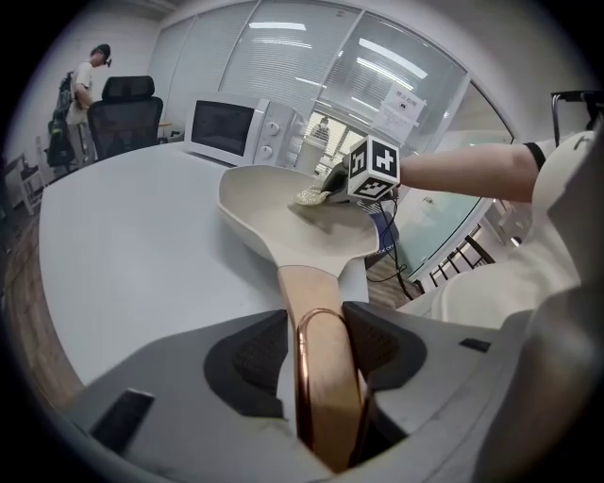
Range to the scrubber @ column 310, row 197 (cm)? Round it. 34
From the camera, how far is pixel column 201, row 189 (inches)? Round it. 12
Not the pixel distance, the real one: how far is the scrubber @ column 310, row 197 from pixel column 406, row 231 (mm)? 2192
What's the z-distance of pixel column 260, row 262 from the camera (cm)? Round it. 23
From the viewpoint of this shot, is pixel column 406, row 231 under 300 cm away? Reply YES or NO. YES
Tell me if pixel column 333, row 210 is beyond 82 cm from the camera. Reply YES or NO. NO
